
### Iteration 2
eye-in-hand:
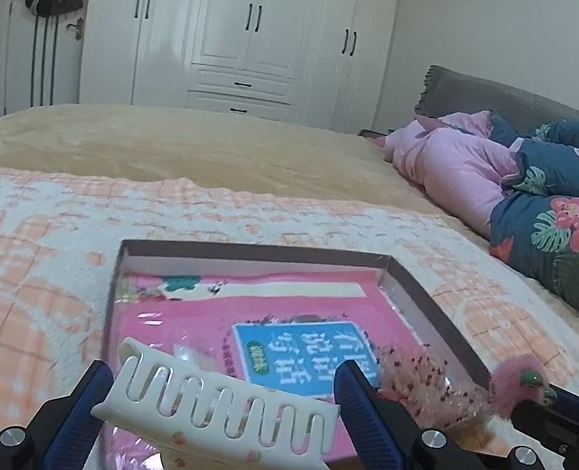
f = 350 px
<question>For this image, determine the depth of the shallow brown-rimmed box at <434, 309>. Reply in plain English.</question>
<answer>I'd say 0.345 metres.</answer>
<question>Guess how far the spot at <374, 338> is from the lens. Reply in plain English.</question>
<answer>It's 0.325 metres away.</answer>
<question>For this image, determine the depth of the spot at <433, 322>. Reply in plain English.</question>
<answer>The camera is 0.339 metres from the spot at <433, 322>.</answer>
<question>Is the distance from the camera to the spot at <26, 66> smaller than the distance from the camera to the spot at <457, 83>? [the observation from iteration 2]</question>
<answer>no</answer>

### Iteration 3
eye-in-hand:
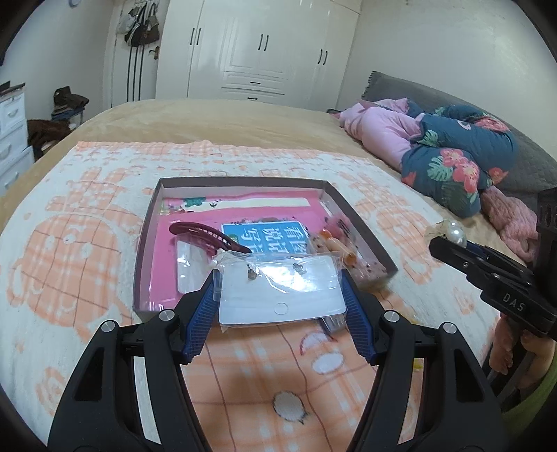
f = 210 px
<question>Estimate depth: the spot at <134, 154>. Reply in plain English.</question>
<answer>Its depth is about 0.426 metres.</answer>
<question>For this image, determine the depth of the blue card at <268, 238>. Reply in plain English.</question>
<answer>Its depth is about 0.296 metres.</answer>

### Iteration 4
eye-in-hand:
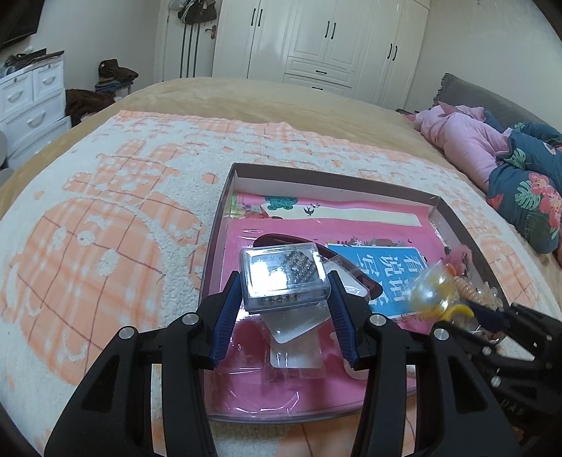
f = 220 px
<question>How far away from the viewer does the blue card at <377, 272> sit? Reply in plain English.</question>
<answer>Roughly 0.196 metres.</answer>
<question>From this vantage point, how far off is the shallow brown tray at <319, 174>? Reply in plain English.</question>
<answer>It's 0.248 metres away.</answer>
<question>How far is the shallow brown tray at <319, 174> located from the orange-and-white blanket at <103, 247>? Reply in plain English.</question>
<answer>Straight line: 0.242 metres.</answer>
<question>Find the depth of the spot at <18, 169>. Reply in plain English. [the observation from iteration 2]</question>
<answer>Looks like 0.484 metres.</answer>
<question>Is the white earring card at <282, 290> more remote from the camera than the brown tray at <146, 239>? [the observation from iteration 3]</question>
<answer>no</answer>
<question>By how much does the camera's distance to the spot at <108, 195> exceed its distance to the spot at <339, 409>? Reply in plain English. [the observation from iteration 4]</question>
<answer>It's 0.100 metres farther away.</answer>
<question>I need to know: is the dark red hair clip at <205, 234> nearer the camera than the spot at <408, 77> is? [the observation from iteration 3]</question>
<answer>yes</answer>
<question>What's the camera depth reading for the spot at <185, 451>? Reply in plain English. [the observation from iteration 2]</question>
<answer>The camera is 0.081 metres from the spot at <185, 451>.</answer>
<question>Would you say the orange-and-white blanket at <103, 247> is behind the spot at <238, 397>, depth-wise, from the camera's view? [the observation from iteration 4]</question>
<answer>yes</answer>
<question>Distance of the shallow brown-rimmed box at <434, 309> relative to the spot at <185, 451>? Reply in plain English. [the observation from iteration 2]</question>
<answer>0.320 metres</answer>
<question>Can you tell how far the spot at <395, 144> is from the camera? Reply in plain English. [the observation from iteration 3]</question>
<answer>0.741 metres, roughly.</answer>
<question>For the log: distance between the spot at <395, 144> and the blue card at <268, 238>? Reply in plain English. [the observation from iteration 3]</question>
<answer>0.742 metres or so.</answer>
